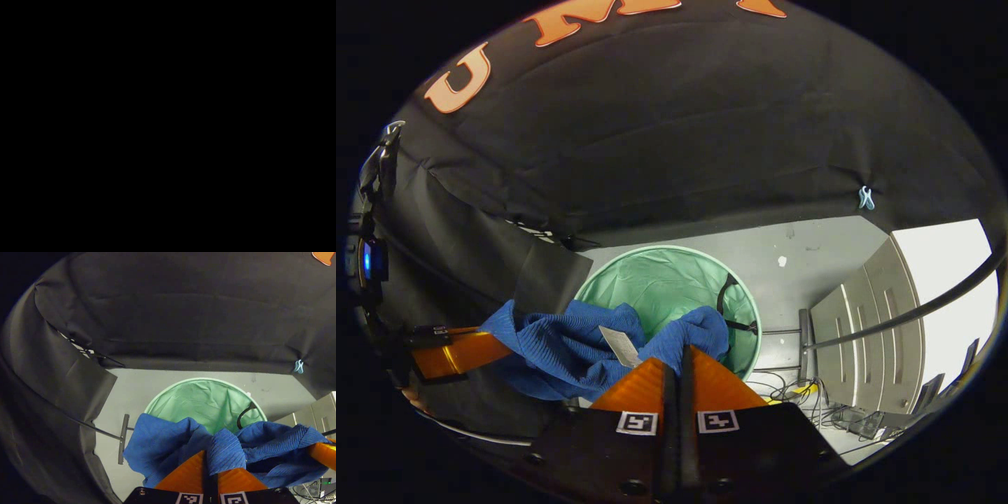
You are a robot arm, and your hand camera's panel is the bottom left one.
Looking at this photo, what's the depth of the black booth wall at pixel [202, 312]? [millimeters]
About 619 mm.
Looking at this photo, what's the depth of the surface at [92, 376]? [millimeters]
About 878 mm.
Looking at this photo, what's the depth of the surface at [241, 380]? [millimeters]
About 946 mm.
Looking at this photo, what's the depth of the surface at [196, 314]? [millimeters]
About 639 mm.
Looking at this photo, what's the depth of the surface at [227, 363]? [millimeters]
About 933 mm.
